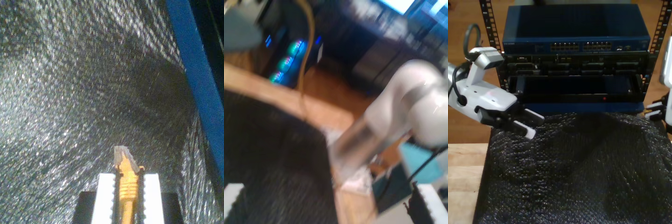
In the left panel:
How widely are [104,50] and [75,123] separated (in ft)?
0.36

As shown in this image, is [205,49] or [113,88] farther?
[205,49]

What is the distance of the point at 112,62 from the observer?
432 mm

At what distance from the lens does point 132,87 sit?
0.43 meters

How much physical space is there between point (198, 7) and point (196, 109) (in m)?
0.19

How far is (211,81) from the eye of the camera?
1.700 ft

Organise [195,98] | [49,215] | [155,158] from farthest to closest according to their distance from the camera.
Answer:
[195,98]
[155,158]
[49,215]

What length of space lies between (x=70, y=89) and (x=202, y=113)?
222 millimetres

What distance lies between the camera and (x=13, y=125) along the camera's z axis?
374 mm

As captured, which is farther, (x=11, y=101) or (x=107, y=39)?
(x=107, y=39)

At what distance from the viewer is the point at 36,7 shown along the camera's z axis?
409 mm

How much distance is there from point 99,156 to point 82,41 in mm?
156

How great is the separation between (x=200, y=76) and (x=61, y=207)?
30.5 cm

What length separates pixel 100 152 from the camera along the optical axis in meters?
0.40

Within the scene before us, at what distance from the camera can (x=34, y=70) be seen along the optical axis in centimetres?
39.5

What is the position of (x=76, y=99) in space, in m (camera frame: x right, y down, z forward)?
(-0.045, -0.016, 0.405)

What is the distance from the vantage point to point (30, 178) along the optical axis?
0.37 m

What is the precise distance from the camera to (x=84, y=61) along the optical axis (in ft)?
1.37

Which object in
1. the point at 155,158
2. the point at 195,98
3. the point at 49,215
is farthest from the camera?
the point at 195,98

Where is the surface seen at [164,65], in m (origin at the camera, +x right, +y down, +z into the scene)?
(0.079, -0.069, 0.461)

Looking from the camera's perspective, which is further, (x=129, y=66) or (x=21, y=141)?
(x=129, y=66)

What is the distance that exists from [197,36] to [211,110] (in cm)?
13.1

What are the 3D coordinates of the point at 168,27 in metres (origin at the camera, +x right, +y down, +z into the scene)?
(0.087, -0.130, 0.476)
